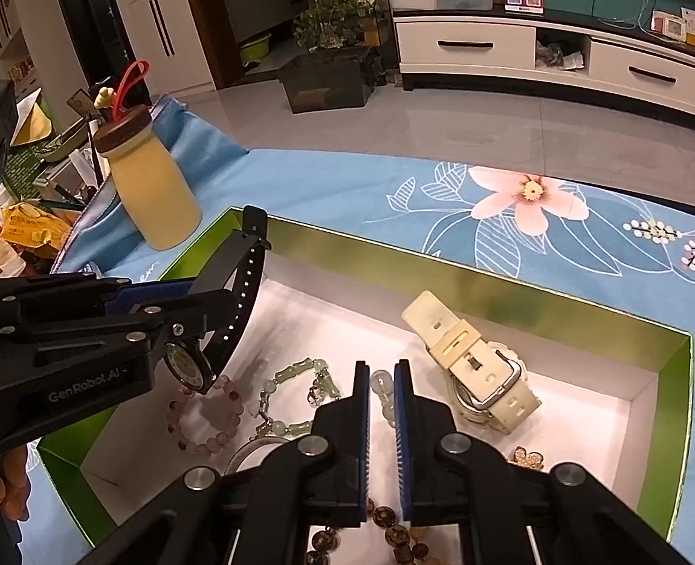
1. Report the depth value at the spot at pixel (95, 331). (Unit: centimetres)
10.6 cm
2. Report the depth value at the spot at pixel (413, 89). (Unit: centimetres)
156.3 cm
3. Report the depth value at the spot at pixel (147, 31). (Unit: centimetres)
201.2 cm
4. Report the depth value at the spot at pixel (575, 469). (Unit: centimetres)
5.8 cm
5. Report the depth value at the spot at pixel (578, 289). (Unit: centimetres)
22.1 cm
